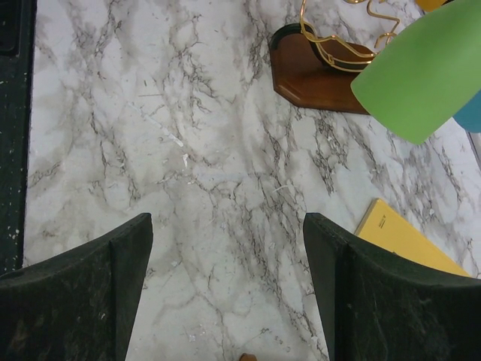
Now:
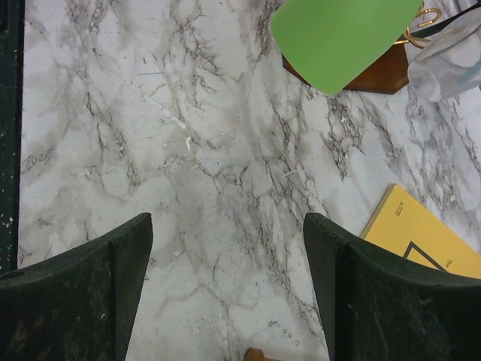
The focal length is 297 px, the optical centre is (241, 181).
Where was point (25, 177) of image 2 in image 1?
[31, 191]
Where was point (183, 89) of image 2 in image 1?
[181, 109]
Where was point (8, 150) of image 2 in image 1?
[16, 165]
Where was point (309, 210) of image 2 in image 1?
[299, 221]
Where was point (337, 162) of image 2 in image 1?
[324, 177]
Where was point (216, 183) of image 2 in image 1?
[211, 198]
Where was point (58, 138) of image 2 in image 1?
[63, 154]
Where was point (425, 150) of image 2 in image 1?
[405, 166]
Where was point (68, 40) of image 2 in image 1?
[75, 64]
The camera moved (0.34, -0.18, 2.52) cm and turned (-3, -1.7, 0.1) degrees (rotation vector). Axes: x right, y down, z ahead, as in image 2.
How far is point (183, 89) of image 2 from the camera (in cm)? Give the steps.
Same point in image 1: (181, 109)
Lens distortion: small
Corrected for the turn = (181, 109) rotated by (3, 1.7, -0.1) degrees = (189, 93)
Disparity in x = 189 - 183 = 6 px, too small to triangulate
Depth ≈ 37.2 cm
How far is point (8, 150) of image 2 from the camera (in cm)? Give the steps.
Same point in image 1: (16, 165)
Lens distortion: small
Corrected for the turn = (16, 165) rotated by (3, 1.7, -0.1) degrees = (29, 150)
Disparity in x = 29 - 8 = 21 px
Pixels from centre = 29 - 241 = -212 px
Depth = (focal length * move right - pixels from centre * move ahead) / disparity = (297 * 0.34 - (-212) * 2.52) / 21 = (100.98 - (-534.24)) / 21 = 635.22 / 21 = 30.2 cm
